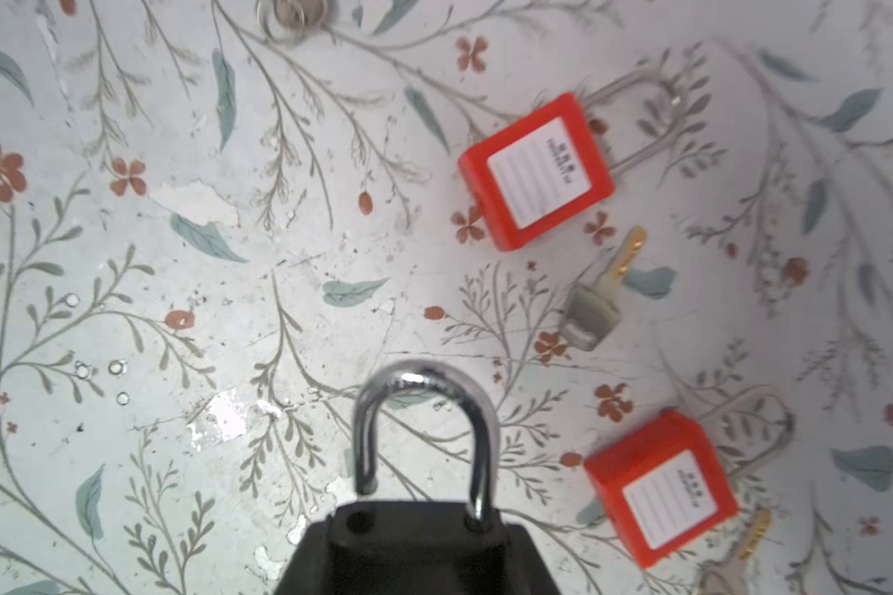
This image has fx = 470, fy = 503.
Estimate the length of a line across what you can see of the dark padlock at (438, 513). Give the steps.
Real span ≈ 3.0 cm
Opposite edges: (346, 504), (500, 520)
Apparent span = √((500 - 346)² + (520 - 504)²) = 155 px
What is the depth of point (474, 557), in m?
0.08
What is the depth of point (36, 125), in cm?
17.5
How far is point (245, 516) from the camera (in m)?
0.19
